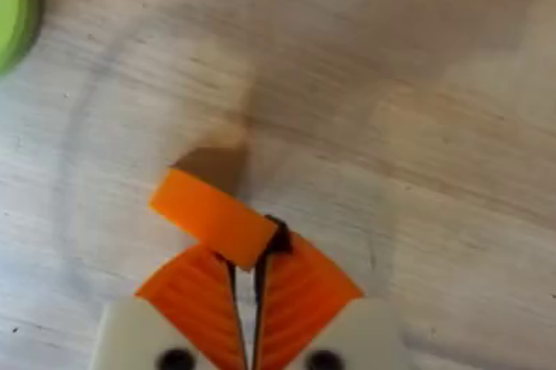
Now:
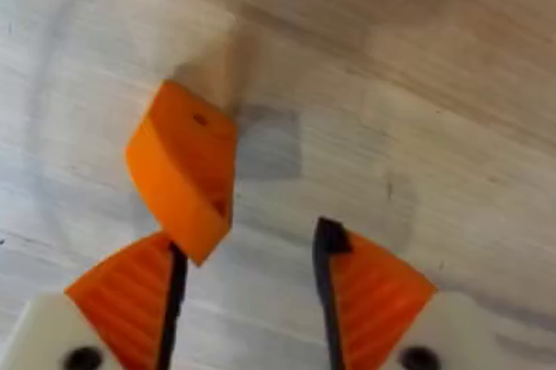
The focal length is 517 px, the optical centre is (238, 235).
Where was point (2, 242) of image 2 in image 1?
[15, 330]
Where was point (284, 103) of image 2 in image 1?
[264, 190]
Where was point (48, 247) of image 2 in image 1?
[56, 333]
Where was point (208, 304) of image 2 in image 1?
out of view
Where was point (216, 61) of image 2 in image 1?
[200, 157]
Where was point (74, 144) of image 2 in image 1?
[77, 238]
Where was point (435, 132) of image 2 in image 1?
[408, 205]
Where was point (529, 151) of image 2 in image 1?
[501, 217]
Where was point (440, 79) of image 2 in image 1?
[407, 159]
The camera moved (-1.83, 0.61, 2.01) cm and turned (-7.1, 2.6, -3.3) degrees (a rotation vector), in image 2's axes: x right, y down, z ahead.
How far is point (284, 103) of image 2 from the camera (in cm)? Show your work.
Match in image 1: (264, 190)
Lens distortion: small
With the camera's turn undone = (264, 190) rotated by (7.1, -2.6, 3.3) degrees = (245, 125)
Shift in x = 245 - 284 = -39 px
Pixels from centre = 245 - 238 = 7 px
Depth = (focal length * move right - pixels from centre * move ahead) / shift = (517 * (-1.83) - 7 * 2.01) / (-39) = (-946.11 - 14.07) / (-39) = -960.18 / (-39) = 24.6 cm
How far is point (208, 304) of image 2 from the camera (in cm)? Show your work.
Match in image 1: out of view, so can't triangulate
Depth ≈ 29.4 cm
